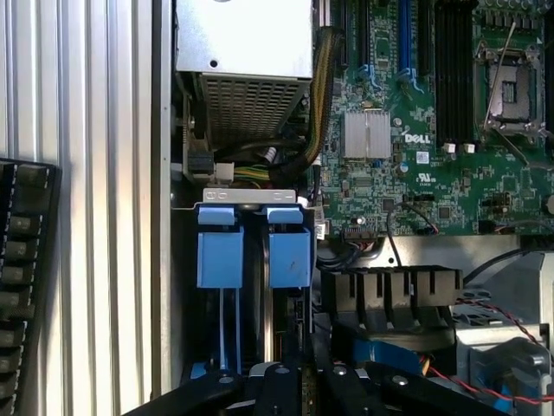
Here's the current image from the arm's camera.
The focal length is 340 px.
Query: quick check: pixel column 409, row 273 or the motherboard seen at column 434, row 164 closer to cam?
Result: Pixel column 409, row 273, it seems.
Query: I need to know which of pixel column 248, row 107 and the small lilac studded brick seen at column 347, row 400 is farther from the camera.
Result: I can't spot any small lilac studded brick.
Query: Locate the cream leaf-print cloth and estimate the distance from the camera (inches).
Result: I can't find the cream leaf-print cloth in this picture.
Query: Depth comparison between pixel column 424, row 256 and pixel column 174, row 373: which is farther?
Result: It's pixel column 424, row 256.
